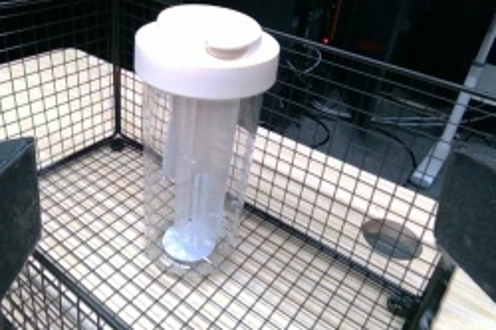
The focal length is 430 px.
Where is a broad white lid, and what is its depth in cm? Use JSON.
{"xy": [207, 54], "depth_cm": 22.7}
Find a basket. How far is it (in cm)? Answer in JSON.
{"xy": [292, 275], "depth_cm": 32.5}
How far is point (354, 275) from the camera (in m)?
0.330
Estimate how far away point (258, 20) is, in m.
1.663
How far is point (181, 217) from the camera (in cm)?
28.2
